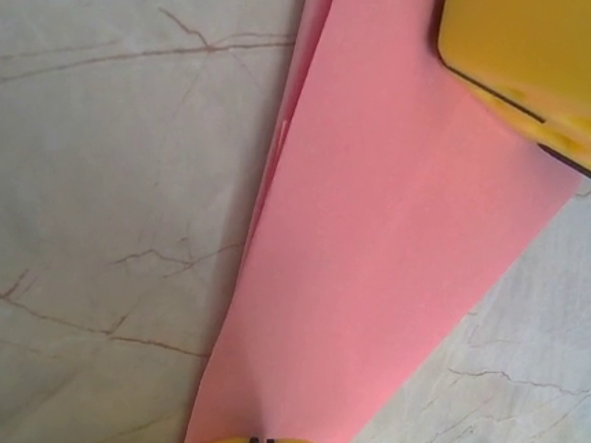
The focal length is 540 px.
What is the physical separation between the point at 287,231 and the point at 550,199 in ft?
0.272

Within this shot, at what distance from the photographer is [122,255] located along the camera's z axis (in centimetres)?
6.9

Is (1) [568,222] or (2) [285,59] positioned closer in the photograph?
(2) [285,59]

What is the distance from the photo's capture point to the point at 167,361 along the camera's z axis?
0.077 metres

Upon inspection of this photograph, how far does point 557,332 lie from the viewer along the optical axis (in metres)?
0.163

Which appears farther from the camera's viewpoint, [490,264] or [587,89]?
[490,264]

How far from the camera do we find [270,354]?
0.090 m

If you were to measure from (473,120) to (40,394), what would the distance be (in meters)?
0.090

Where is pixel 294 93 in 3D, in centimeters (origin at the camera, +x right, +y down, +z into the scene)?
(0.0, -1.9, 8.1)

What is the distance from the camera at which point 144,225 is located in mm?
70

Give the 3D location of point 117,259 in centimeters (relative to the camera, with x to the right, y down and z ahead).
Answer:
(-2.3, 0.5, 6.9)

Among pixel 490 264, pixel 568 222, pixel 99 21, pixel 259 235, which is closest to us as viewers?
pixel 99 21

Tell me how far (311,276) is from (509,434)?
0.107 metres

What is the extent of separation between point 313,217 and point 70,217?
0.128 feet

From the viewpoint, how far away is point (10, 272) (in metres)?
0.060

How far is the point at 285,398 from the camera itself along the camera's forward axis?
0.094 m

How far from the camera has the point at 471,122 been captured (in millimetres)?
108

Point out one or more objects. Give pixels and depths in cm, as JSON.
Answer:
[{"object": "folded pink paper sheet", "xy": [375, 272], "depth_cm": 10.1}]
